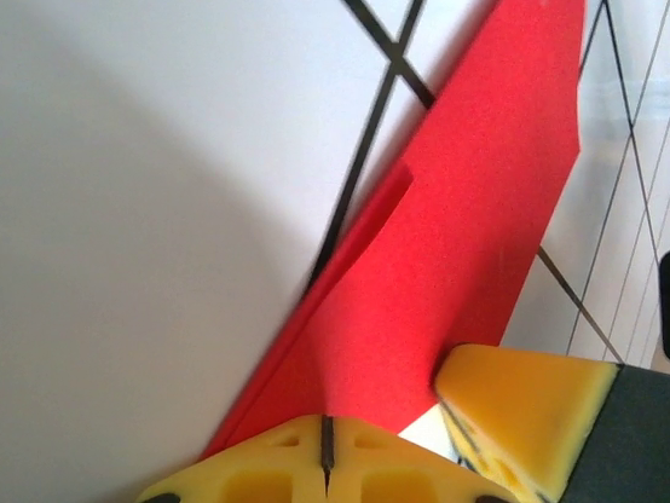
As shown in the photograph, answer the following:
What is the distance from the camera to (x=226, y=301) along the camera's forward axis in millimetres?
73

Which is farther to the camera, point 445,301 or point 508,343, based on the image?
point 508,343

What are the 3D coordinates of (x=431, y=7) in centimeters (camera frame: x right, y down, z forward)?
(2.0, -5.1, 10.2)

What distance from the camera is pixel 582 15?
163 mm

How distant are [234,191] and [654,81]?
30.6 centimetres

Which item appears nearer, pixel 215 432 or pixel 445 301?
pixel 215 432

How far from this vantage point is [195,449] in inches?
2.89

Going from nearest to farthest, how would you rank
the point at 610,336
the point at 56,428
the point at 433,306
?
1. the point at 56,428
2. the point at 433,306
3. the point at 610,336

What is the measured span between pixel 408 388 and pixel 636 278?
32.1 centimetres

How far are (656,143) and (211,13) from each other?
0.349 metres

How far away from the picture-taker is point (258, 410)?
8.1cm

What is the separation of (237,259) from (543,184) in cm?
12.8

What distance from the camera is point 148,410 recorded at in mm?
66

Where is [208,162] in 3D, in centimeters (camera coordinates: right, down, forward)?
(-1.8, -1.2, 6.7)

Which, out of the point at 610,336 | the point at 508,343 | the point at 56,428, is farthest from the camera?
the point at 610,336

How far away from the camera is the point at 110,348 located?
6.0cm

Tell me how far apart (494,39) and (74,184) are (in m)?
0.106

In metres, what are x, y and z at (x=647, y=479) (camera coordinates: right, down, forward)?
(0.066, 0.048, 0.101)

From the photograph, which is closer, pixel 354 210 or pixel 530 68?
pixel 354 210

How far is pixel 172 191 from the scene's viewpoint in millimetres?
64

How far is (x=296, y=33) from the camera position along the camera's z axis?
7.5 cm

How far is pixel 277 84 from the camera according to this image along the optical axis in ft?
0.244

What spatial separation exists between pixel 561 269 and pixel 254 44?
0.180 m
